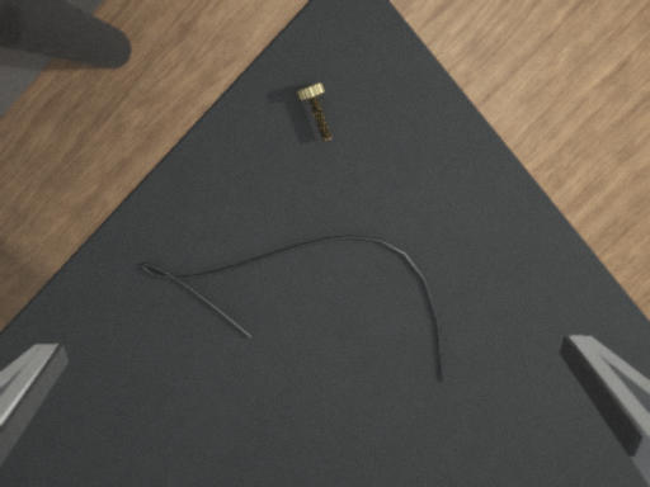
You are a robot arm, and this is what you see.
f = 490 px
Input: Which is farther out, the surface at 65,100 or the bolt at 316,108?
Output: The surface at 65,100 is further.
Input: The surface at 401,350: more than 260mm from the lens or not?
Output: Yes
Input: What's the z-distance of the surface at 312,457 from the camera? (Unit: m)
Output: Roughly 0.46m from the viewpoint.
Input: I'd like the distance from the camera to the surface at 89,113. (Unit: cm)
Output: I'd say 112cm.
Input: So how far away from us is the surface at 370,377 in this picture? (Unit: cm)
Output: 45cm.
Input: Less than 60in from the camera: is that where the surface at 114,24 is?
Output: Yes
